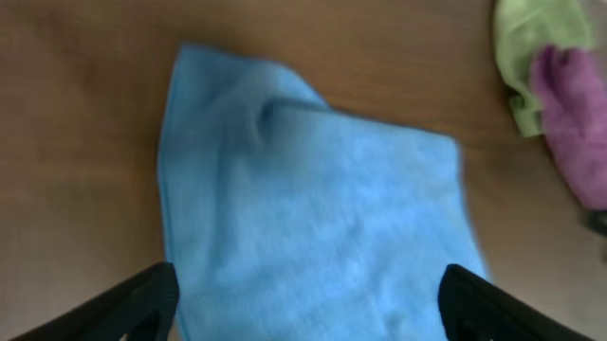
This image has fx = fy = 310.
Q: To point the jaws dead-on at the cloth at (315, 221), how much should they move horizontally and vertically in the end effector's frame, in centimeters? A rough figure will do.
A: Right 1cm, then down 7cm.
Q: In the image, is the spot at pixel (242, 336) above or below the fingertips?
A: Below.
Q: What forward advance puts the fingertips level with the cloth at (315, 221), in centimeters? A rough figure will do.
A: Roughly 13cm.
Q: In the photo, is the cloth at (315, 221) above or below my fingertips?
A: Above.
